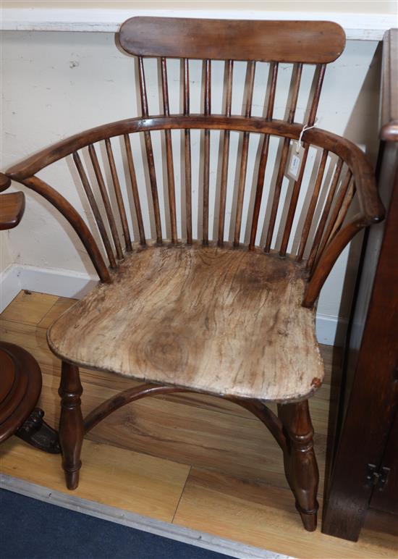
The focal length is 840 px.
What is the length of the paper price tag seen at 294,161 at its widest or tallest, whichever is longer? Reply in plain English.

Around 0.06 metres, longest side.

